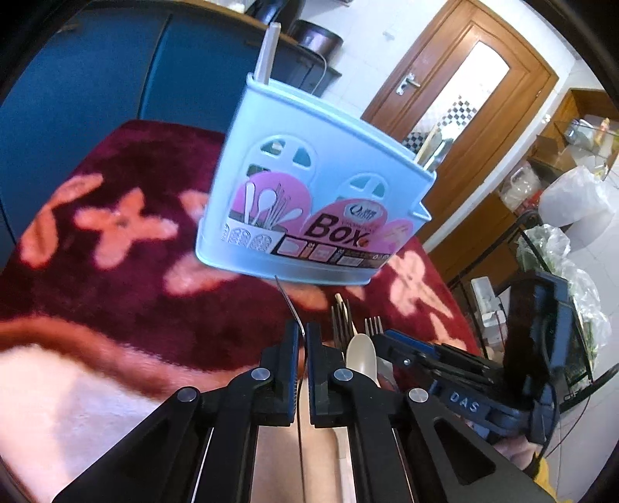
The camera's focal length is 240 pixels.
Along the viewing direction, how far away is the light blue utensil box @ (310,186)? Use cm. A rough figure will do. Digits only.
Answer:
14
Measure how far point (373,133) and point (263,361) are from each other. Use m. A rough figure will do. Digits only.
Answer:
0.20
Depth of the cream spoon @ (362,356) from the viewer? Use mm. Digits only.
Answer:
171
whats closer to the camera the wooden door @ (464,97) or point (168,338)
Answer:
point (168,338)
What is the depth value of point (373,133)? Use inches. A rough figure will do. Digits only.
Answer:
7
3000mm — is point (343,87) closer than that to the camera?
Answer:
yes
